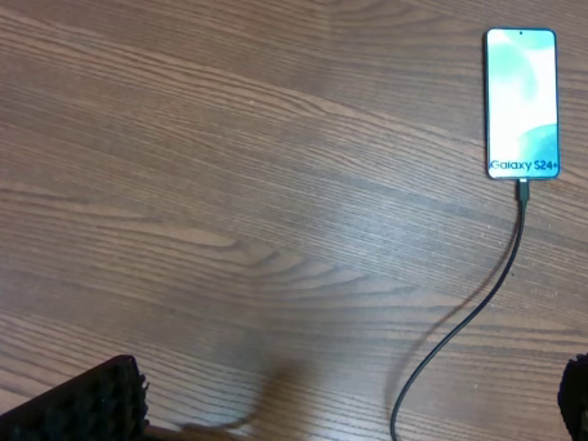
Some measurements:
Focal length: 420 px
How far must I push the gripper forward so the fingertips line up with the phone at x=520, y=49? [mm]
397 millimetres
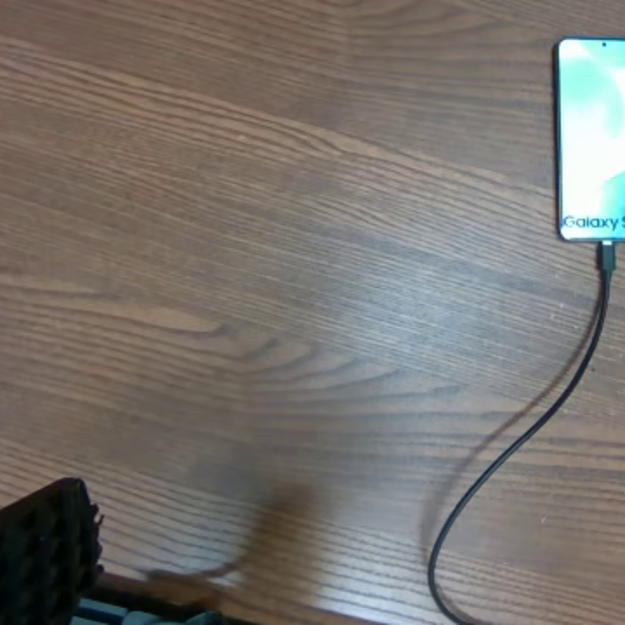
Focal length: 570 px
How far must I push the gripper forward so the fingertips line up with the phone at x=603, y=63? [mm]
398 millimetres
